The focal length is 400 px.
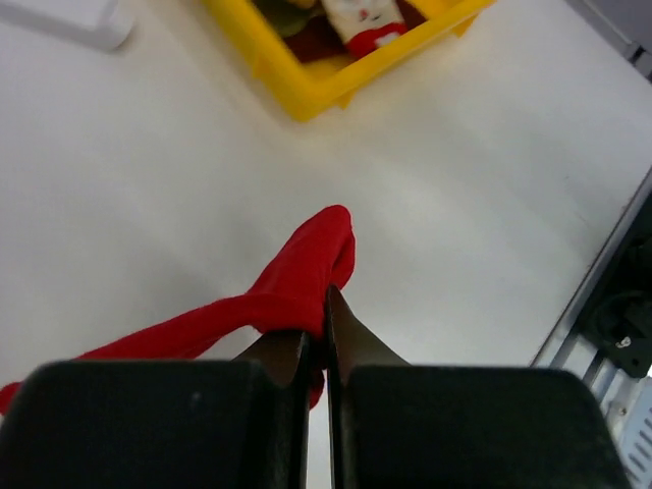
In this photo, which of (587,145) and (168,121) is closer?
(168,121)

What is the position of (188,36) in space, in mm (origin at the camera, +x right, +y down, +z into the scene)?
(-110, -168, 316)

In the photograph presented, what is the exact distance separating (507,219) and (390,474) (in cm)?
35.3

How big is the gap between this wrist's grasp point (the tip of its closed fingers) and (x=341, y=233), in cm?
2.5

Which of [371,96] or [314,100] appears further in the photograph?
[371,96]

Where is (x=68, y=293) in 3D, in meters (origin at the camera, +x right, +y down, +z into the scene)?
(-0.162, 0.030, 0.249)

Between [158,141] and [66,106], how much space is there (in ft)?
0.216

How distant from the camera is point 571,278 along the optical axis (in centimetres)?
34.6

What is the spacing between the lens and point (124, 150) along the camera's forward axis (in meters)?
0.281

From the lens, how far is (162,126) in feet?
0.958

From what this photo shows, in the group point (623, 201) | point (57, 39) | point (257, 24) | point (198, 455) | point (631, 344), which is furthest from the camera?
point (623, 201)

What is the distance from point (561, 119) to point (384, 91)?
0.188 m

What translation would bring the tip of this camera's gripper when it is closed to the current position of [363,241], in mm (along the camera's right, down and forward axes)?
(31, -22, 157)

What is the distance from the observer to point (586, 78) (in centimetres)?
41.7

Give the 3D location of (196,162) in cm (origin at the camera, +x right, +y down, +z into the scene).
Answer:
(-9.5, -6.1, 29.1)

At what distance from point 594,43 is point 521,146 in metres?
0.186

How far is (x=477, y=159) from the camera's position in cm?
35.4

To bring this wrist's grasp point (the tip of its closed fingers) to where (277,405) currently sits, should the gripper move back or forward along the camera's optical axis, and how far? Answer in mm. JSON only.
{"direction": "back", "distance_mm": 103}

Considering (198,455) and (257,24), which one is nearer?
(198,455)

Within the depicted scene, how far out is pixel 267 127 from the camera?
31.2 cm

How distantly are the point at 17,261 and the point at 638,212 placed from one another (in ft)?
1.686

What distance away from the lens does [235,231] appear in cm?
28.5

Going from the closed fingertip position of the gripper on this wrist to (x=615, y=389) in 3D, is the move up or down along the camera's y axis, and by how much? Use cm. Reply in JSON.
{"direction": "down", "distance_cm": 10.0}

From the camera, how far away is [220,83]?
12.30 inches

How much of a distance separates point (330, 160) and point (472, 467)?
30.1 centimetres

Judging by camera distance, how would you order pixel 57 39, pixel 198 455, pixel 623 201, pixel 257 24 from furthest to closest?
pixel 623 201 → pixel 57 39 → pixel 257 24 → pixel 198 455

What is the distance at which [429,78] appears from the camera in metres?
0.364
